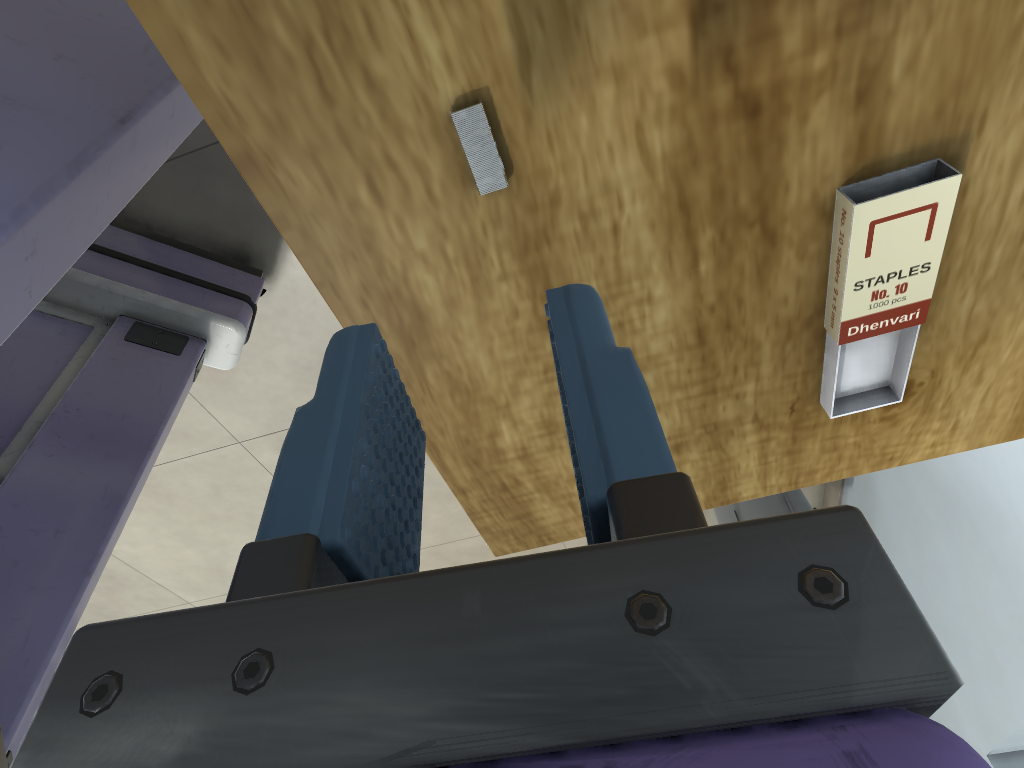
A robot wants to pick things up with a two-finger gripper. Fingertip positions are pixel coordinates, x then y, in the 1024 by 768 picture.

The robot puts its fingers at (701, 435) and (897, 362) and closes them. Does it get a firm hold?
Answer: No

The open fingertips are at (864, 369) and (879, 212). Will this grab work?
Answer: No

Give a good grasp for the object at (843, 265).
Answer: [[796, 324], [947, 283]]

